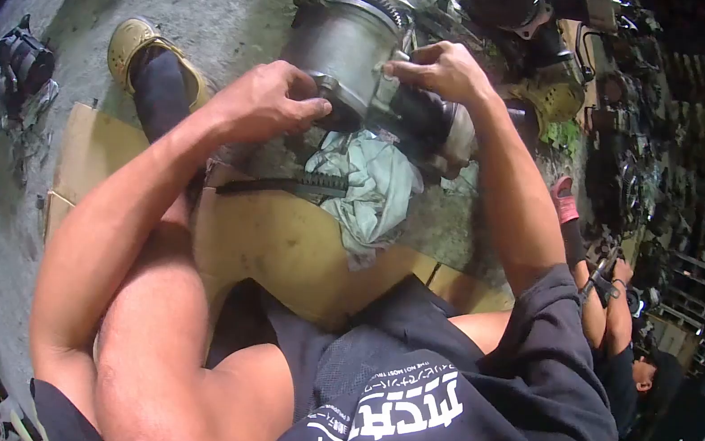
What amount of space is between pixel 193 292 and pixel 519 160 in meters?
0.354

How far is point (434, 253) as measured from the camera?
1.841 feet

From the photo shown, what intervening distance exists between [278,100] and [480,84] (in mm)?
228

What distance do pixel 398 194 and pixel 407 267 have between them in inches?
6.57

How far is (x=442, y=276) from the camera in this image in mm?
562

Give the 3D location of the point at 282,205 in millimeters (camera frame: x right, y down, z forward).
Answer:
(-119, -27, 460)

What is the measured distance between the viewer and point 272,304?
41.8 centimetres

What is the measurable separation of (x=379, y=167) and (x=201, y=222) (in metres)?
0.313

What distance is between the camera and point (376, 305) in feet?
1.713

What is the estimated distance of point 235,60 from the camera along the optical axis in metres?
0.400

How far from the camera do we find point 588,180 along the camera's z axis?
0.699 meters

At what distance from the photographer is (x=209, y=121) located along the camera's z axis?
0.613ft

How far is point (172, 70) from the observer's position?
297mm

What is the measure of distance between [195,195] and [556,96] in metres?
0.700

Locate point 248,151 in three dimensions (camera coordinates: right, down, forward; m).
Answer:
(-0.175, -0.117, 0.433)

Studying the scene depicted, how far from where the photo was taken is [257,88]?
0.677ft

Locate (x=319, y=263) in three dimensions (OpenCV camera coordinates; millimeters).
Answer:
(-60, 77, 491)
